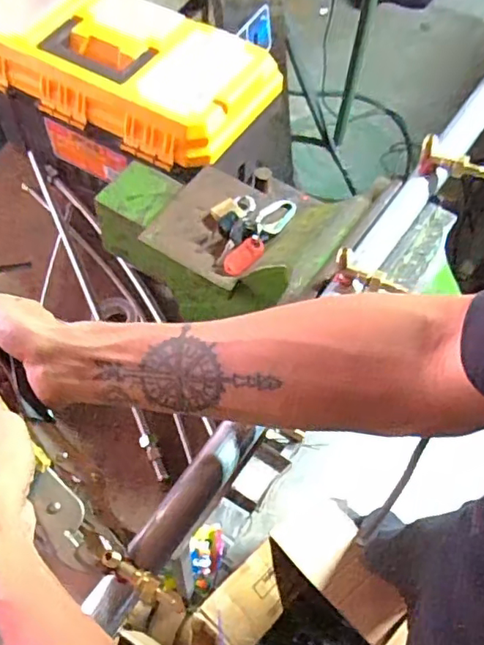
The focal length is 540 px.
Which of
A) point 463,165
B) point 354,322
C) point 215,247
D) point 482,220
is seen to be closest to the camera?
point 354,322

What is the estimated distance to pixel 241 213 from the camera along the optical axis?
627 millimetres

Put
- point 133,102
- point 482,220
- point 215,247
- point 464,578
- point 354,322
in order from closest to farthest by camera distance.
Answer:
point 354,322
point 464,578
point 215,247
point 133,102
point 482,220

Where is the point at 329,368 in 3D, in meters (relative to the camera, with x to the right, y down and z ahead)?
(0.050, 0.029, 0.327)

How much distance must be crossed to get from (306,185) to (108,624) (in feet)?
5.45

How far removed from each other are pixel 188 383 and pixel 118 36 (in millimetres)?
584

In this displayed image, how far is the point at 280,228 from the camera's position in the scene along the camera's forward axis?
2.083 feet

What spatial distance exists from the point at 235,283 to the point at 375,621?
0.72 m

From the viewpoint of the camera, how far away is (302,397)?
1.097ft

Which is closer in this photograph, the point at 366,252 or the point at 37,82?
the point at 366,252

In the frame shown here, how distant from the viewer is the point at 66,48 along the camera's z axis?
2.480 feet

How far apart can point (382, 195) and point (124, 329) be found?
318 mm

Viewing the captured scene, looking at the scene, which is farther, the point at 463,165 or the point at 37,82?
the point at 37,82

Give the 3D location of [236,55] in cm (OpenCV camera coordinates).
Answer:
(-1.3, -31.1, 74.1)

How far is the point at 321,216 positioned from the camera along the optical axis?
580mm

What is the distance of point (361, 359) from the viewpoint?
0.32 metres

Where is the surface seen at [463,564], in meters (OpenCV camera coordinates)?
(0.211, 0.232, 0.506)

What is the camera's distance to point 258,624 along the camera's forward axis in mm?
976

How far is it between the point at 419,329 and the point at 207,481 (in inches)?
7.78

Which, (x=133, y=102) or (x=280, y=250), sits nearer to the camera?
(x=280, y=250)

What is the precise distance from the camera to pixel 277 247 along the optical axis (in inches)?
22.96

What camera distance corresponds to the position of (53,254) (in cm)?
78.8

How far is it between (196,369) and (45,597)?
0.17m
